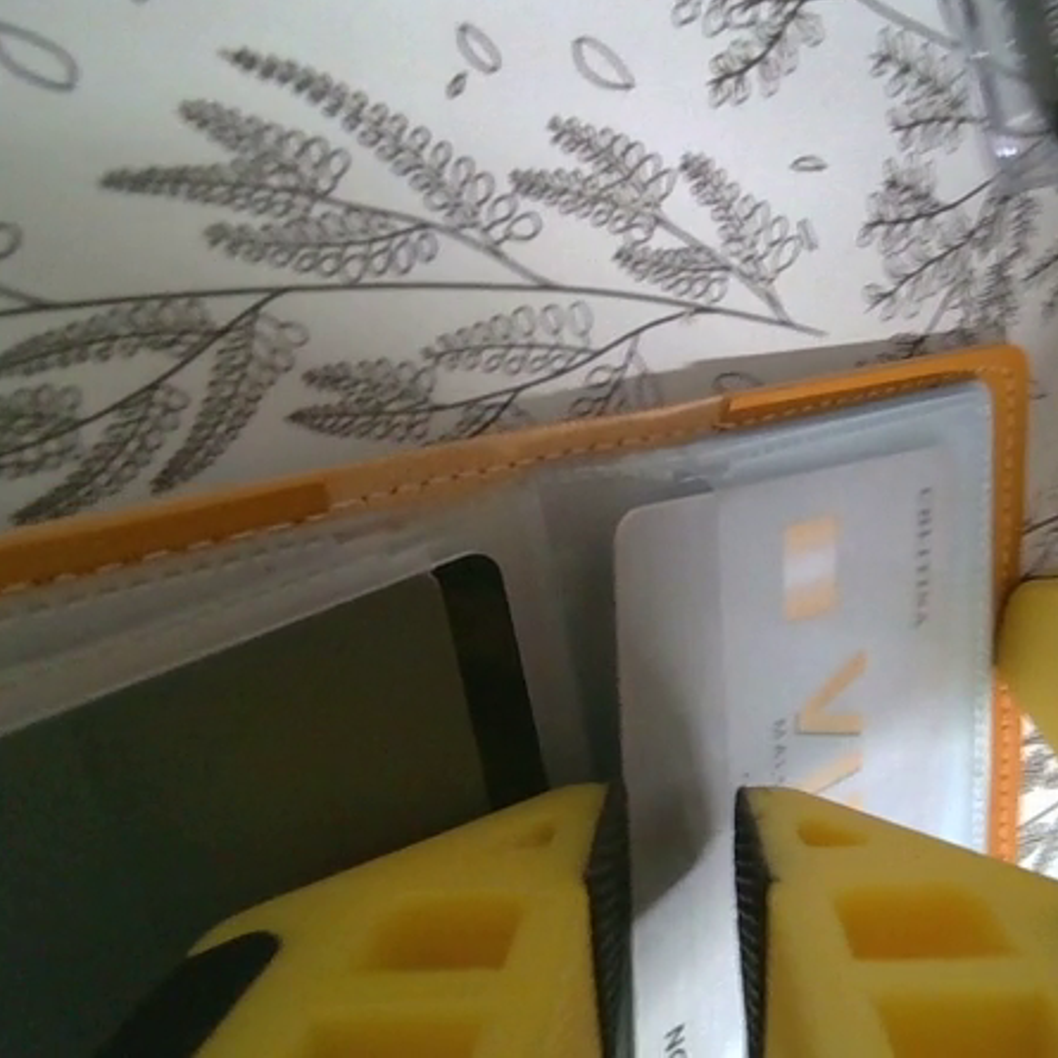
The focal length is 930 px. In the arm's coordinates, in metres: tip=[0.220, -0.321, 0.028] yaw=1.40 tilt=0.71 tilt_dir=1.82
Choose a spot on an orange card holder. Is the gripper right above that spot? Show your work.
Orange card holder: pixel (369, 483)
Spot straight below the gripper: (672, 823)
Error right in the picture ≈ -0.025 m
Error up in the picture ≈ 0.036 m
Picture right, in the arm's axes = (cos(yaw), sin(yaw)) = (cos(1.40), sin(1.40)) = (0.170, 0.985)
Picture up, in the arm's axes = (-sin(yaw), cos(yaw)) = (-0.985, 0.170)
Move = error right × picture right + error up × picture up = -0.025 × (0.170, 0.985) + 0.036 × (-0.985, 0.170) = (-0.040, -0.019) m
Goal = tip + move = (0.220, -0.321) + (-0.040, -0.019) = (0.180, -0.340) m
Length of the move = √((-0.040)² + (-0.019)²) = 0.044 m
Lined up (within 0.02 m)? 0.044 ≥ 0.02, so no
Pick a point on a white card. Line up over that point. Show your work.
White card: pixel (845, 631)
Spot straight below the gripper: (672, 823)
Error right in the picture ≈ 0.027 m
Error up in the picture ≈ 0.014 m
Picture right, in the arm's axes = (cos(yaw), sin(yaw)) = (cos(1.40), sin(1.40)) = (0.170, 0.985)
Picture up, in the arm's axes = (-sin(yaw), cos(yaw)) = (-0.985, 0.170)
Move = error right × picture right + error up × picture up = 0.027 × (0.170, 0.985) + 0.014 × (-0.985, 0.170) = (-0.009, 0.029) m
Goal = tip + move = (0.220, -0.321) + (-0.009, 0.029) = (0.211, -0.292) m
Length of the move = √((-0.009)² + 0.029²) = 0.030 m
Lined up already (within 0.02 m)? 0.030 ≥ 0.02, so no
